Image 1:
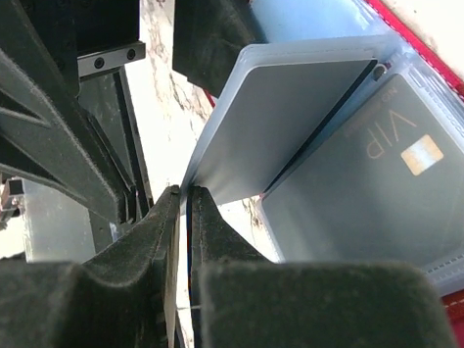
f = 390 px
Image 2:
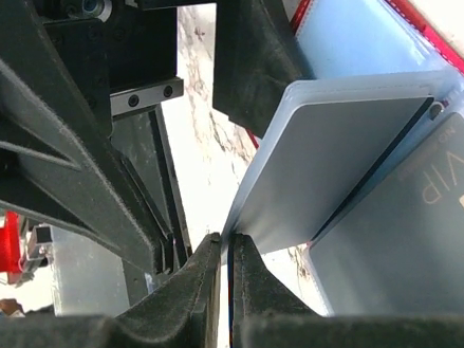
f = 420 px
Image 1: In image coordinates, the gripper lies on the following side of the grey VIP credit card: left.
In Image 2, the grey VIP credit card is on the right.
